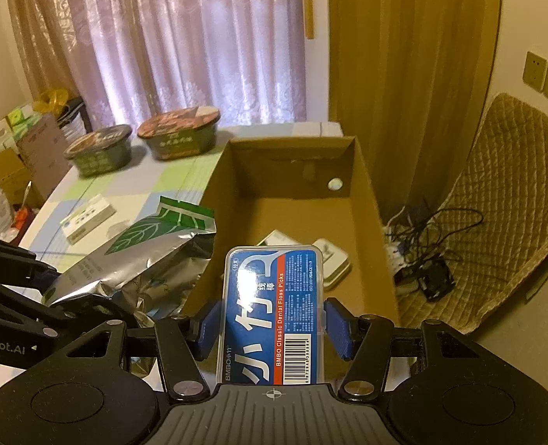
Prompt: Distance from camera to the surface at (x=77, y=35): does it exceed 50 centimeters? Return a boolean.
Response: True

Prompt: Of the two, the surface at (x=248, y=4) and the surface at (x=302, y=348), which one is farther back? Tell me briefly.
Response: The surface at (x=248, y=4) is the farther one.

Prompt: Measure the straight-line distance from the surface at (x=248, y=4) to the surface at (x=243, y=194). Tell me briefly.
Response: My estimate is 123.7 centimeters.

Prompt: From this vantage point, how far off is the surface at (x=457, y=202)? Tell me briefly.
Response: 78.8 centimeters, roughly.

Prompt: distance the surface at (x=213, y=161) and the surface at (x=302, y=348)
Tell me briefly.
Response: About 60.9 centimeters, straight-line.

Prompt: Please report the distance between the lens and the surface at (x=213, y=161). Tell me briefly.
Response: About 67.4 centimeters from the camera.

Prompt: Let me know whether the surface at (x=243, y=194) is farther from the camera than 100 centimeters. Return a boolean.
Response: False

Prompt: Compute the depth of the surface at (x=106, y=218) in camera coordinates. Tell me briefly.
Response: 55.8 centimeters.

